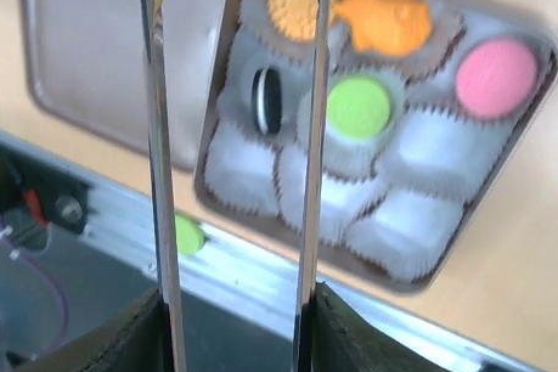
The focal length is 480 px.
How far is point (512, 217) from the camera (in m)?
0.330
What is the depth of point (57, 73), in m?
0.418
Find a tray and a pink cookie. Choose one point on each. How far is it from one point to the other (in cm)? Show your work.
Tray: at (485, 20), depth ≈ 25.6 cm
Pink cookie: at (499, 72), depth ≈ 26.5 cm
Gap across the image ≈ 2.8 cm
Depth gap = 26.5 - 25.6 = 0.9 cm
Total distance = √(gap across the image² + depth gap²) = √(2.8² + 0.9²) = 2.9 cm
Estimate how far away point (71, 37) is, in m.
0.393
